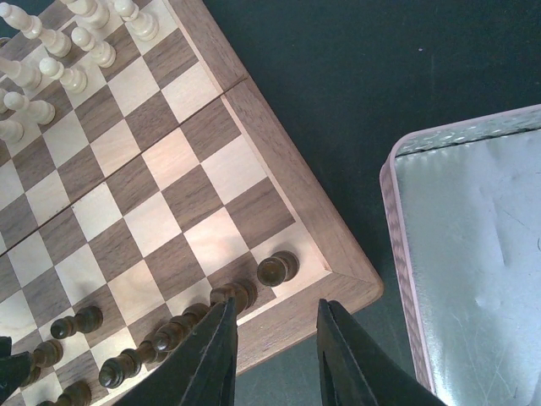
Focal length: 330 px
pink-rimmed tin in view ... Yes.
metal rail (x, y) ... Not found.
